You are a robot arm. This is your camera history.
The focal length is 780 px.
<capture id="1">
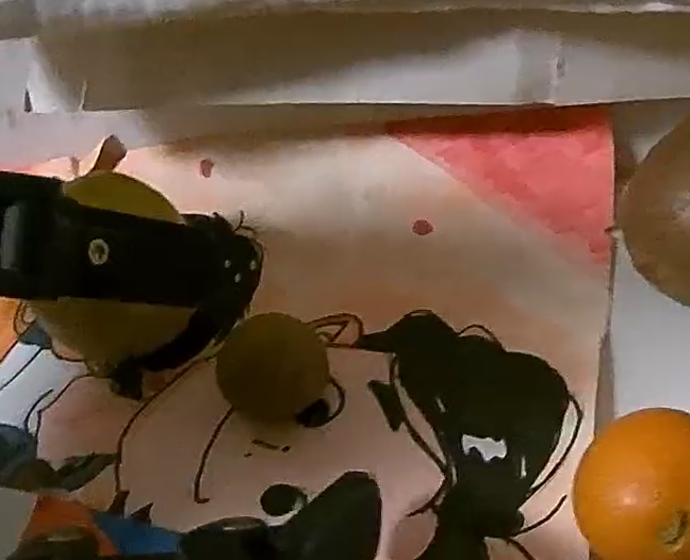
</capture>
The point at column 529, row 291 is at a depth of 22.1 cm.
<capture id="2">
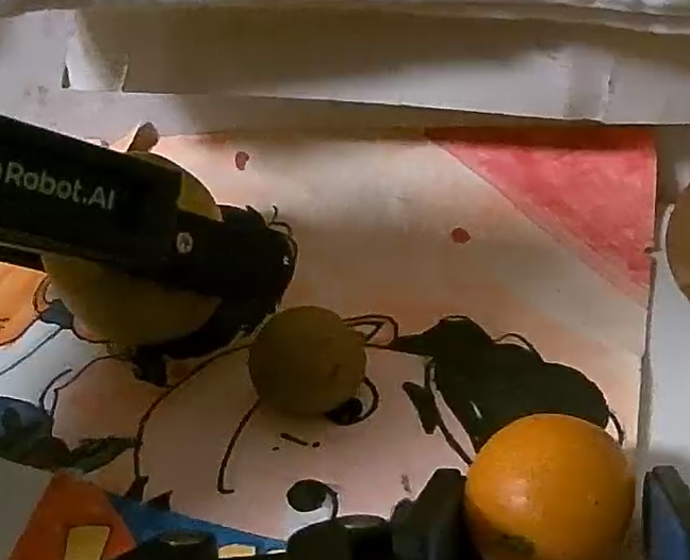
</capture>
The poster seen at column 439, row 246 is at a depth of 24.8 cm.
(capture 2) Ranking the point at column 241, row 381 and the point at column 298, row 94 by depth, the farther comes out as the point at column 298, row 94.
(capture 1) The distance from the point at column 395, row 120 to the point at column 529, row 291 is 8.7 cm.
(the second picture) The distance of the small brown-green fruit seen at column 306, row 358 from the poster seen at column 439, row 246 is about 7.2 cm.
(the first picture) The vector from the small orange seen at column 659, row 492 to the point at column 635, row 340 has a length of 7.4 cm.
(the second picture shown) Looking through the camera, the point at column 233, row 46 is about 25.6 cm away.
